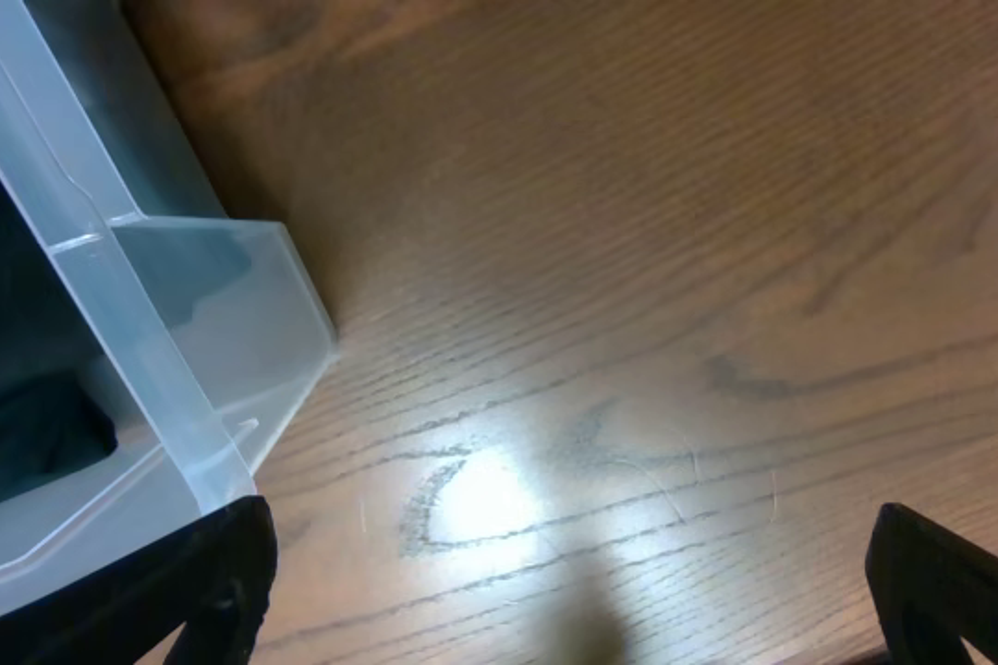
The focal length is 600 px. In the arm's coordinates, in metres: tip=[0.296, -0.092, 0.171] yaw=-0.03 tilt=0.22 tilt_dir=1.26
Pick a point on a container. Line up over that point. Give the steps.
Container: at (193, 405)
Going straight down, the gripper lands at: (547, 321)
Offset right in the picture ~ -0.077 m
Offset up in the picture ~ 0.012 m, ignoring height (the point only appears below the landing spot because of the viewpoint)
Picture right, in the arm's axes = (cos(yaw), sin(yaw)) = (cos(-0.03), sin(-0.03)) = (1.000, -0.030)
Picture up, in the arm's axes = (-sin(yaw), cos(yaw)) = (0.030, 1.000)
Move = offset right * picture right + offset up * picture up = -0.077 * (1.000, -0.030) + 0.012 * (0.030, 1.000) = (-0.077, 0.014) m
Goal = tip + move = (0.296, -0.092) + (-0.077, 0.014) = (0.219, -0.078) m
Length of the move = sqrt((-0.077)**2 + 0.014**2) = 0.078 m
Lined up to begin with (within 0.02 m)? 0.078 >= 0.02, so no
